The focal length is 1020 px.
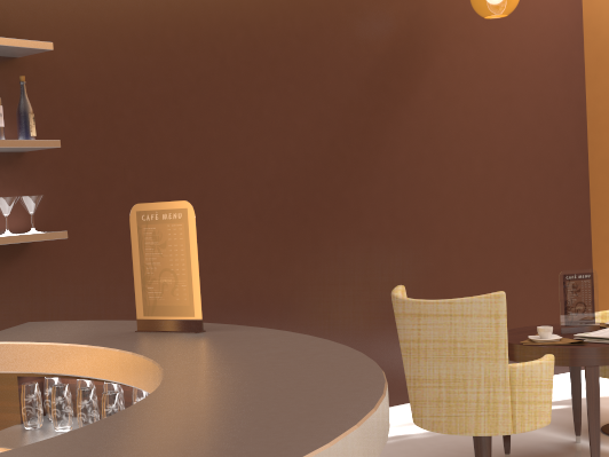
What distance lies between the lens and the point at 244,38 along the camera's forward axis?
589cm

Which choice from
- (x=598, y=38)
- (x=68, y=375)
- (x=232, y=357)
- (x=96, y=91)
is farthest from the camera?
(x=598, y=38)

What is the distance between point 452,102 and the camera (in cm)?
688

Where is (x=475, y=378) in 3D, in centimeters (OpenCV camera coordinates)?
(77, 68, 466)

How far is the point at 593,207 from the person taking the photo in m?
7.52

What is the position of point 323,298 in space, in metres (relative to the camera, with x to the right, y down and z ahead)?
(0.11, 0.43, 6.25)

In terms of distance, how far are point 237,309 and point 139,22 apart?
1.69 m

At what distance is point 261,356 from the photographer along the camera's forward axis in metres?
2.61

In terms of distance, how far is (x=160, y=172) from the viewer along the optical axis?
545 centimetres

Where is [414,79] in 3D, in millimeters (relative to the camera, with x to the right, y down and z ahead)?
(709, -961, 6703)

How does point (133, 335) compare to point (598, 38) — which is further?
point (598, 38)

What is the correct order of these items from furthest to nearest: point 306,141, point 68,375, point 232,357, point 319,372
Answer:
point 306,141 > point 68,375 > point 232,357 > point 319,372

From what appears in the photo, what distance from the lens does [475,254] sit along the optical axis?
6.99 metres

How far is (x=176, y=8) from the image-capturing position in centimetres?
556

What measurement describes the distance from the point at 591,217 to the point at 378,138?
196 centimetres

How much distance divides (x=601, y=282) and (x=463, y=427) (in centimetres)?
316

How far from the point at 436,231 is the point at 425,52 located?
117 centimetres

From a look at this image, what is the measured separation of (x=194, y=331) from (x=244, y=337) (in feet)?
0.80

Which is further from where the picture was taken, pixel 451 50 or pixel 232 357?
pixel 451 50

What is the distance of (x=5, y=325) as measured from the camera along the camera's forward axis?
465cm

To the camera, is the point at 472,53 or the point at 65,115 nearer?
the point at 65,115

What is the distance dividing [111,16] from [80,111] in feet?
1.80

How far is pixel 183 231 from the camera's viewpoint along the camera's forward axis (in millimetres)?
3161
